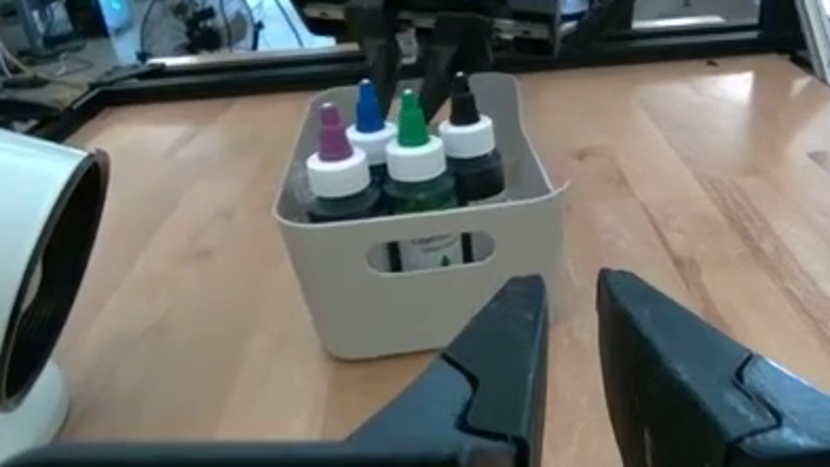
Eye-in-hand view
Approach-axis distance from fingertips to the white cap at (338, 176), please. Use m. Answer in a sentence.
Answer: The axial distance from the jaws to the white cap at (338, 176) is 0.192 m.
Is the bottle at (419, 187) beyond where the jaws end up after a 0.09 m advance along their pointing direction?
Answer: yes
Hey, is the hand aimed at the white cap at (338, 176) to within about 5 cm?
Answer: no
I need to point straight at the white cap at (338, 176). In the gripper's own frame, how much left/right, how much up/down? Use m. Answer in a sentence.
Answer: To center the white cap at (338, 176) on the tool axis, the gripper moves 0.084 m left and 0.052 m down.
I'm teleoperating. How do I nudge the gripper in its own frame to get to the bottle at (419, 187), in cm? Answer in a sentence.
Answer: The TCP reaches the bottle at (419, 187) after a tool-frame translation of 4.9 cm left, 6.0 cm down and 20.1 cm forward.
